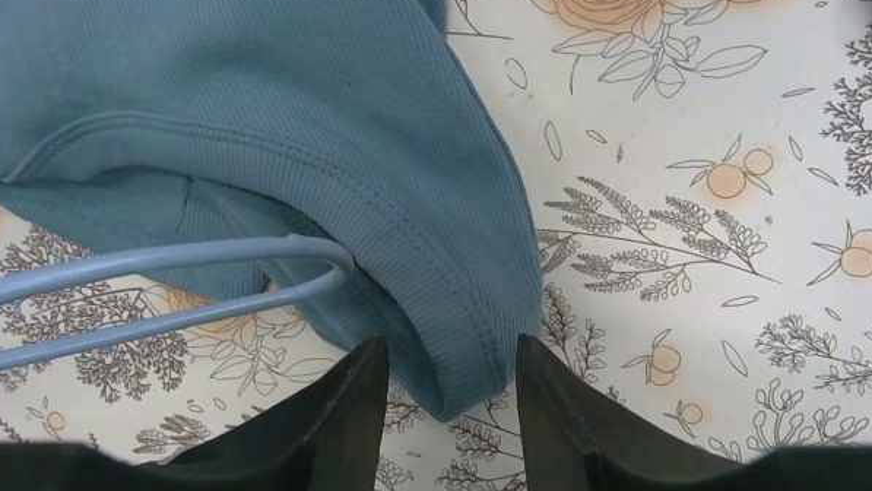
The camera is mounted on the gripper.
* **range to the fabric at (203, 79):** 0.157 m.
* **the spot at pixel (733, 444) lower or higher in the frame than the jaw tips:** Lower.
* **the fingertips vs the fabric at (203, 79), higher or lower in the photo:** Lower.
